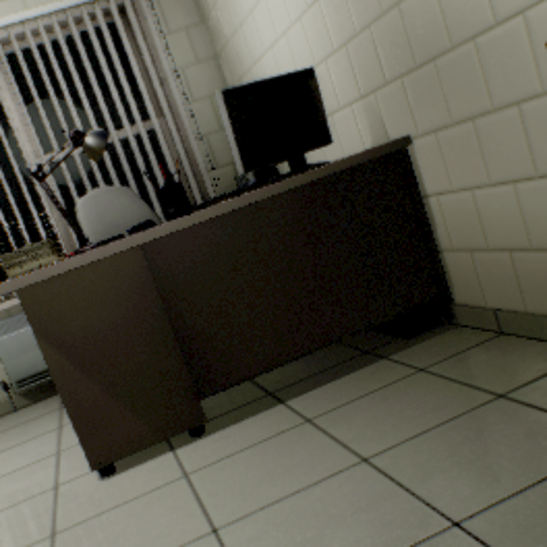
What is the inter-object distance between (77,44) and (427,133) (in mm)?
2777

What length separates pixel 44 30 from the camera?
4.59m

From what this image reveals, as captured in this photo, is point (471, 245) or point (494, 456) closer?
point (494, 456)

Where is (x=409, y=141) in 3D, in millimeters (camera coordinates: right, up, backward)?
(566, 544, -2874)

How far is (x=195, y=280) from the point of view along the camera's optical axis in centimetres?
271

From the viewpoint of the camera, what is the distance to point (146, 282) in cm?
262

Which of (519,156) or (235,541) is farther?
(519,156)

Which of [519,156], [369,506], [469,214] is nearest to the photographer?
[369,506]

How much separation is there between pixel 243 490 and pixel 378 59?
6.14 feet

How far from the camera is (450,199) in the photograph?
2763mm

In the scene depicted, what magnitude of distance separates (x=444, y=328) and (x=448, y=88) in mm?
1083

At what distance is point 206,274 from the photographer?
8.95 feet

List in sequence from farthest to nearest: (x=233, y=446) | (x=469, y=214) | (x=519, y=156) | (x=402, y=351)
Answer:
(x=402, y=351), (x=469, y=214), (x=233, y=446), (x=519, y=156)

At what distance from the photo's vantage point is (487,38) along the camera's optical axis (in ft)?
7.35

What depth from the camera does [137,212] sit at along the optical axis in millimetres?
4088

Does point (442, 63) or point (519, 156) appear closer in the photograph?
point (519, 156)

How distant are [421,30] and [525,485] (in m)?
1.70

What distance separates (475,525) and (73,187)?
3.65 m

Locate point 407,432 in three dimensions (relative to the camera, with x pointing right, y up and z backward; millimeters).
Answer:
(423, -512, -2108)

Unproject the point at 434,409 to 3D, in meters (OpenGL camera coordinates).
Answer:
(0.53, -0.46, -2.21)

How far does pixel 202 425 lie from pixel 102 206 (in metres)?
1.81

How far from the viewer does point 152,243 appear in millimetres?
2659

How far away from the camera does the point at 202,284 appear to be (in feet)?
8.93
